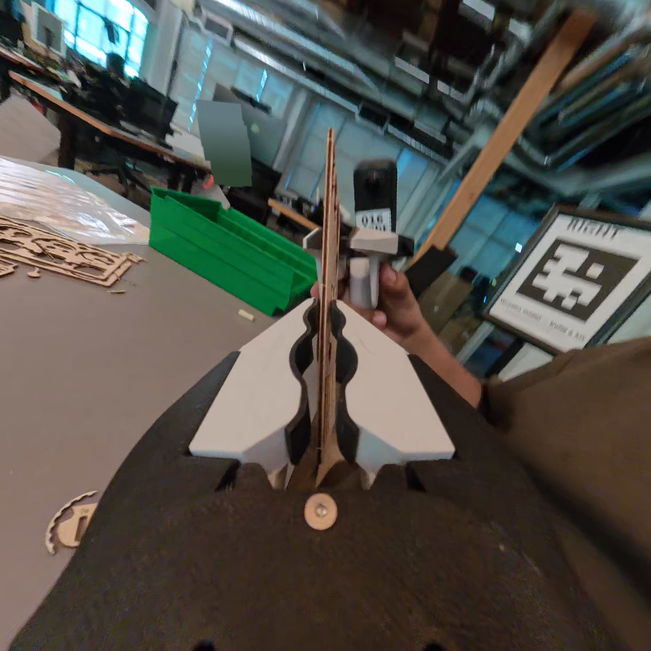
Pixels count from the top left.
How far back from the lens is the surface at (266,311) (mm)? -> Around 496 millimetres.
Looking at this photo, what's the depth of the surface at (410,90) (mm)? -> Around 3969 millimetres.
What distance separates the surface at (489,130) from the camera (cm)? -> Around 340.5 centimetres.
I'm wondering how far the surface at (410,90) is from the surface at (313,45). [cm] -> Around 165.6 centimetres.
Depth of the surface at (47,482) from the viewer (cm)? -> Around 16.5 centimetres.
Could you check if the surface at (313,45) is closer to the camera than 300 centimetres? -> No.
